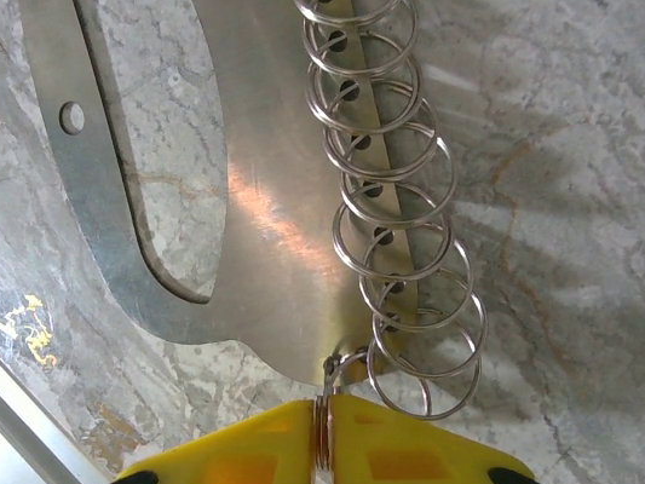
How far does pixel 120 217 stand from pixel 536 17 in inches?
4.01

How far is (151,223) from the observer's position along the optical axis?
0.12 meters

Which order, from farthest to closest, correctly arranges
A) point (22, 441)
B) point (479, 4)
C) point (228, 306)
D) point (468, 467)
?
1. point (22, 441)
2. point (228, 306)
3. point (479, 4)
4. point (468, 467)

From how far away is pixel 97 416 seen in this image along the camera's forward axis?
13.0 cm

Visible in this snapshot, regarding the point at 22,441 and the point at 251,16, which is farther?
the point at 22,441

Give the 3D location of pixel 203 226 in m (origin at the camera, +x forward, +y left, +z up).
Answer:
(0.112, 0.028, 0.004)

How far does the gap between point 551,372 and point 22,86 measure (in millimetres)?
144

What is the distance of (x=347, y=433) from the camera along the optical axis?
2.93 inches

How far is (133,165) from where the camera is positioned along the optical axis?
0.12 m

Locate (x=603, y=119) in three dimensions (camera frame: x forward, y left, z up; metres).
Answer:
(0.087, -0.052, 0.023)

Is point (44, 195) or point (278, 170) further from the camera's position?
point (44, 195)

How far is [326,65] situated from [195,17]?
0.113ft

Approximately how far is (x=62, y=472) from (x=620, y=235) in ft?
0.52

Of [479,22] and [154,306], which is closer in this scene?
[479,22]

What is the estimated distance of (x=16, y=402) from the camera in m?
0.14

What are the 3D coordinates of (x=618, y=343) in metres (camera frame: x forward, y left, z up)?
(0.091, -0.057, -0.020)

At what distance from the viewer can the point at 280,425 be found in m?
0.08

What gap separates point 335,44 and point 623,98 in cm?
5.5

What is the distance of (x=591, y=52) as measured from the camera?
3.39 inches

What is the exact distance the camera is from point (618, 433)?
0.307 feet

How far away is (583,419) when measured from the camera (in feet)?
0.31

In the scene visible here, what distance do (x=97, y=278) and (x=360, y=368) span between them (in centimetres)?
7.2

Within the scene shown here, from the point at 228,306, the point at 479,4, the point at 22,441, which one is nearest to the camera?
the point at 479,4
